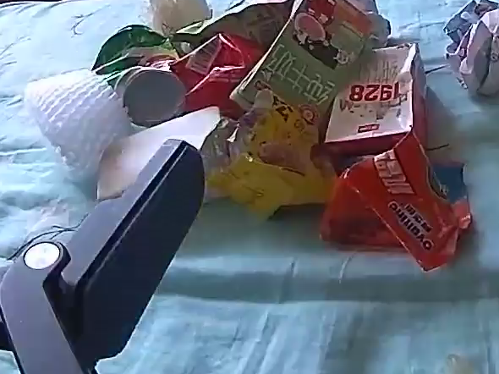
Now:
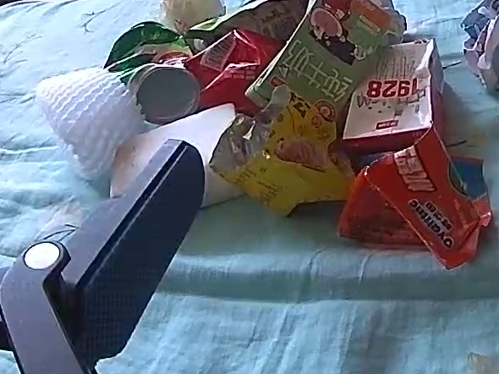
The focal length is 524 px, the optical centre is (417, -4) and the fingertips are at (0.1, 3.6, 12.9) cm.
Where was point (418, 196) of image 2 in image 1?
[398, 199]
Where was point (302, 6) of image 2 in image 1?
[286, 10]
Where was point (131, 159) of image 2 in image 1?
[116, 161]
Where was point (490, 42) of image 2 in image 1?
[473, 47]
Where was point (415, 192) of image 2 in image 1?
[395, 195]
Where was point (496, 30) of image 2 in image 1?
[478, 35]
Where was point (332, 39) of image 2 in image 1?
[315, 43]
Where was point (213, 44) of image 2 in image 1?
[199, 47]
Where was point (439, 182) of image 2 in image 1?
[418, 185]
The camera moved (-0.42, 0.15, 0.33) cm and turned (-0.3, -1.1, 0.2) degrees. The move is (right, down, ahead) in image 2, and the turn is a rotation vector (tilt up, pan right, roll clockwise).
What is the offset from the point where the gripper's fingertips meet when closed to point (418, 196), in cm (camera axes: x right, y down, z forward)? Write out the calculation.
Same point in image 1: (398, 199)
Lens distortion: too large to triangulate
Depth by eye: about 19.7 cm
Right of the camera: about 0.1 cm
Down from the camera: about 7.9 cm
From the fingertips = (right, down, depth) - fingertips = (0.1, 7.9, 19.7) - (0.1, 3.6, 12.9) = (0.0, 4.3, 6.8) cm
Between the fingers? no
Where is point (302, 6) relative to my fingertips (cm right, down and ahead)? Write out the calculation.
Same point in image 1: (286, 10)
Lens distortion: small
With the camera's turn undone = (286, 10) rotated by (0.3, 1.1, -0.2) degrees = (297, 8)
Shift in x = 297 - 302 = -5 px, too small to triangulate
Depth by eye: about 32.6 cm
Right of the camera: about -7.3 cm
Down from the camera: about 0.7 cm
From the fingertips = (right, down, depth) - fingertips = (-7.3, 0.7, 32.6) - (0.1, 3.6, 12.9) = (-7.4, -2.9, 19.7) cm
Between the fingers? no
